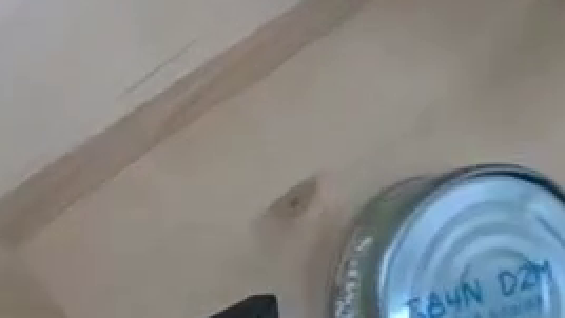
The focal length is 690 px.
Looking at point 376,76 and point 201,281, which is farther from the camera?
point 376,76

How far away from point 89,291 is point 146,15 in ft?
0.25

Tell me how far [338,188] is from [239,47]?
0.168 feet

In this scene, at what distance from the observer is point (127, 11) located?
203 mm

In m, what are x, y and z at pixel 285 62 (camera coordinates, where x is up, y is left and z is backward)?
(0.029, -0.002, -0.214)

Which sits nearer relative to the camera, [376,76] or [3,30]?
[3,30]

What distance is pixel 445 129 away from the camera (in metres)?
0.23

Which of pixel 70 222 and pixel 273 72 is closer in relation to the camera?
pixel 70 222

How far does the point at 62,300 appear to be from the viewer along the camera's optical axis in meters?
0.19

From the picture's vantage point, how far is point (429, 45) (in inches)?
9.04

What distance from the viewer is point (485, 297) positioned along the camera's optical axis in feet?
0.60

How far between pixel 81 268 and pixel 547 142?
15.9 cm

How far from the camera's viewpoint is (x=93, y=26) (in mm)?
200

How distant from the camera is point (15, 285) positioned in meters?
0.19

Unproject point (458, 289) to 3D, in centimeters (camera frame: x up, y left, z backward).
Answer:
(-3.6, -4.8, -18.2)

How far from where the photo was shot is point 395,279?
17.9 cm

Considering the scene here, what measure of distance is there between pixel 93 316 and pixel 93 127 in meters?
0.05

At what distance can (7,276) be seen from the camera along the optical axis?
0.608 ft

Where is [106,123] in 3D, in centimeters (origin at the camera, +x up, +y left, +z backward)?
(0.9, 4.6, -19.7)

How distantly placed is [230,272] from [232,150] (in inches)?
1.39

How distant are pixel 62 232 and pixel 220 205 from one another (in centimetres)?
4.1
